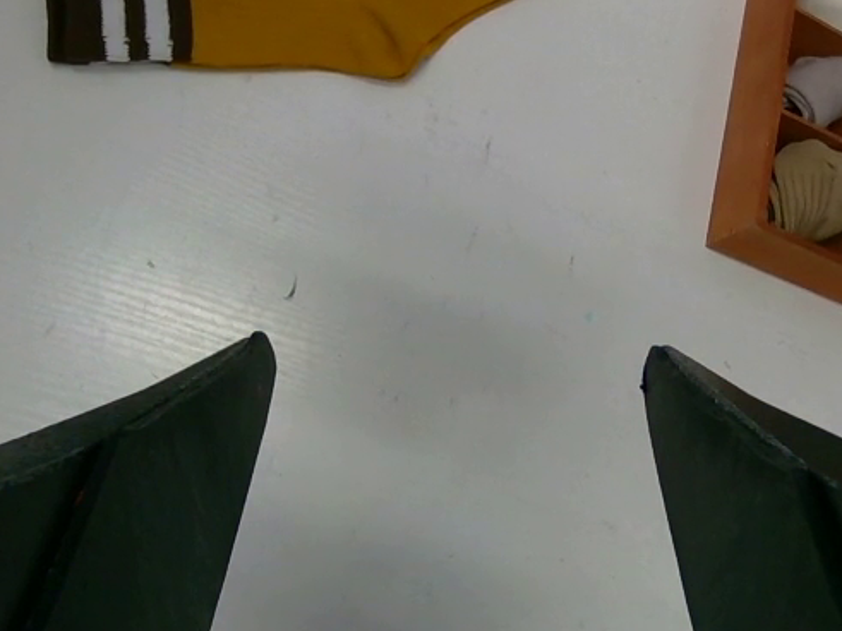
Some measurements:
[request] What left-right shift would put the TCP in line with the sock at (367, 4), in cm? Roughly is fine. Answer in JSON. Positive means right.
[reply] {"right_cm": -7}
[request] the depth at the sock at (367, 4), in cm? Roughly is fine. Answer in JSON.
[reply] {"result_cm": 39}
